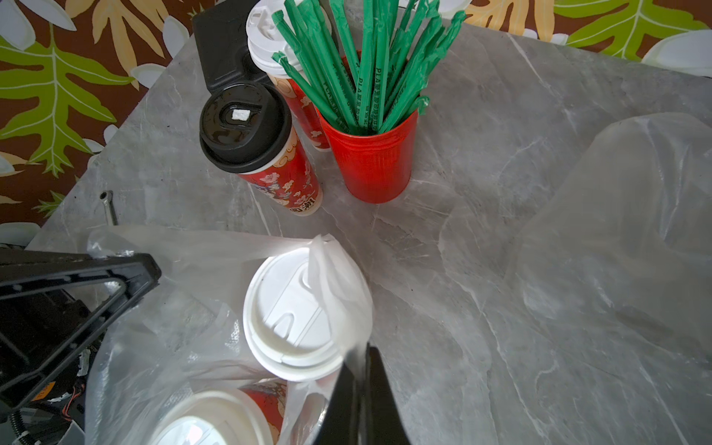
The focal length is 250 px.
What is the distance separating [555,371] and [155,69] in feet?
2.929

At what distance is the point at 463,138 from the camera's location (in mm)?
385

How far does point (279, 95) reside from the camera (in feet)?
0.781

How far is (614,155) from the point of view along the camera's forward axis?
296mm

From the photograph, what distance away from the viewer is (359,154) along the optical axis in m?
0.258

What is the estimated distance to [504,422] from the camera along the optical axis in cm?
28.0

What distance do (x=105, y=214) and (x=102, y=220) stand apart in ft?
0.040

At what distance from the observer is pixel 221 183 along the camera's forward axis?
428 mm

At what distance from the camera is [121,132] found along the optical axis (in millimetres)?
498

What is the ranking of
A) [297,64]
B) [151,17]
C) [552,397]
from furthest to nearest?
[151,17] → [552,397] → [297,64]

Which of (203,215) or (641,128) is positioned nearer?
(641,128)

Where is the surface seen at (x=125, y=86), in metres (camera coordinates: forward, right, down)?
(0.537, -0.494, -0.272)

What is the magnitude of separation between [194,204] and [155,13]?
43.5 centimetres

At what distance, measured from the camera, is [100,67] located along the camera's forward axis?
49.1cm

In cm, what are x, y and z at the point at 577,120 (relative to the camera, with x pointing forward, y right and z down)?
(36.7, 33.0, -14.0)

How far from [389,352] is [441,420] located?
0.088 m

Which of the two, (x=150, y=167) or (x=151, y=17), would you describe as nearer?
(x=150, y=167)
